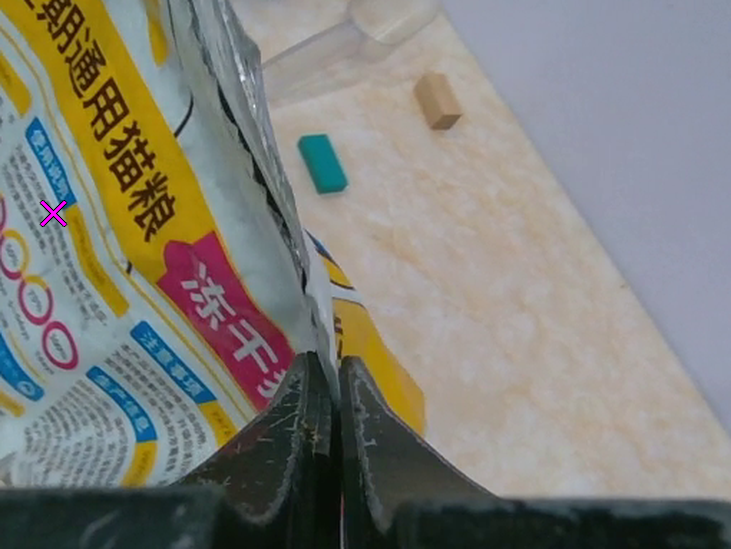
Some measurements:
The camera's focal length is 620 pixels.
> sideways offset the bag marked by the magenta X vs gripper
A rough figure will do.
Best guess: 94 millimeters to the left.
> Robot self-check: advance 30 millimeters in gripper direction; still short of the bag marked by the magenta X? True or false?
True
